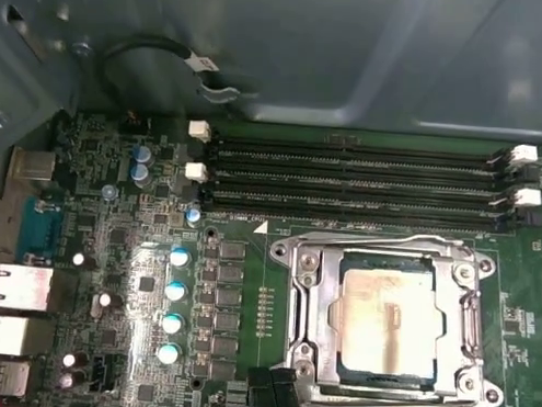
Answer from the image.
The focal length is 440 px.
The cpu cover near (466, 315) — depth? 7.5 in
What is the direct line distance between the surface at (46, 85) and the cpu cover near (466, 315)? 7.6 in
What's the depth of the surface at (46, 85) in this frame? 5.9 in
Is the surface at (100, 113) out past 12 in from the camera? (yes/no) no
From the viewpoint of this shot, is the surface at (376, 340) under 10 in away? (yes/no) yes
